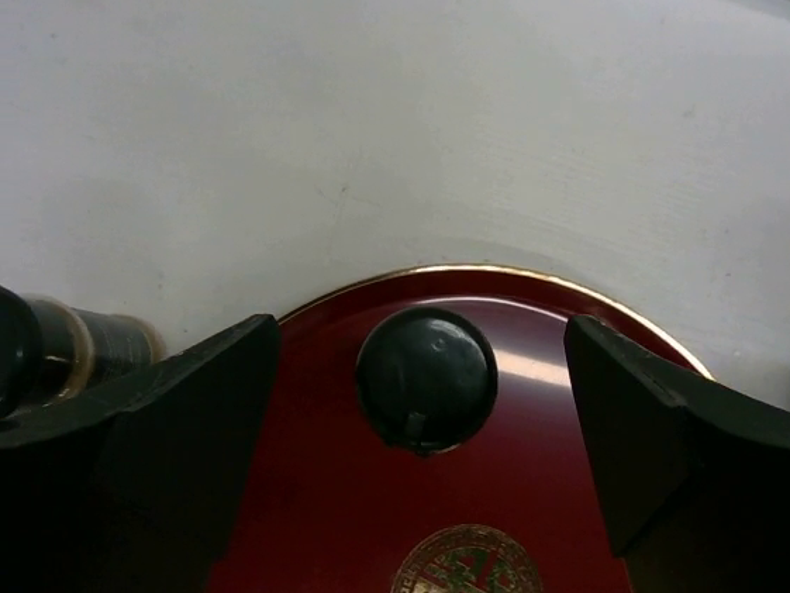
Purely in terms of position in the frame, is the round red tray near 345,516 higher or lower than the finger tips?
Lower
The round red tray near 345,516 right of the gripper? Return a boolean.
False
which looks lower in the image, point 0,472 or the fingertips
Point 0,472
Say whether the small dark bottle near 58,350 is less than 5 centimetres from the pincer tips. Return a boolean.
False
